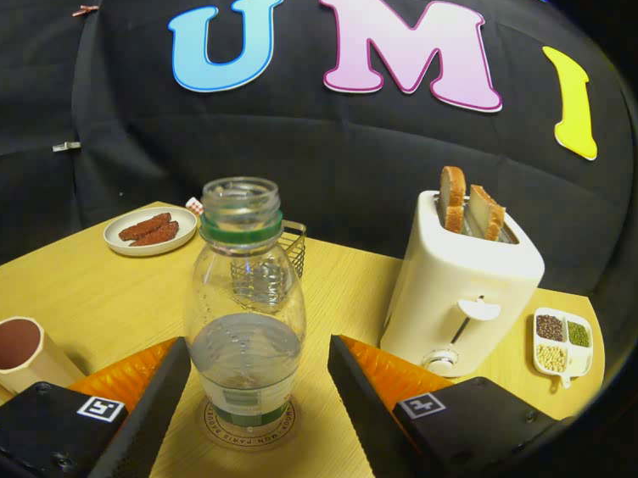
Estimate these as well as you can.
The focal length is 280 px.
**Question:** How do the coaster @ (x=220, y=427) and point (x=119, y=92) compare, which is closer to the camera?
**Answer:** the coaster @ (x=220, y=427)

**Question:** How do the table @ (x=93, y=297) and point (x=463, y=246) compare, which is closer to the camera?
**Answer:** point (x=463, y=246)

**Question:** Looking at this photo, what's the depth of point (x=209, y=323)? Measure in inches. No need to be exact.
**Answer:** 4 inches

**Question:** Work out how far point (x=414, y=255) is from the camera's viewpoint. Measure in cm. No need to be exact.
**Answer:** 23 centimeters

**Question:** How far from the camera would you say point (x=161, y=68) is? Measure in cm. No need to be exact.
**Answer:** 51 centimeters

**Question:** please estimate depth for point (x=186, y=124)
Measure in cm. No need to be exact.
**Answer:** 58 centimeters

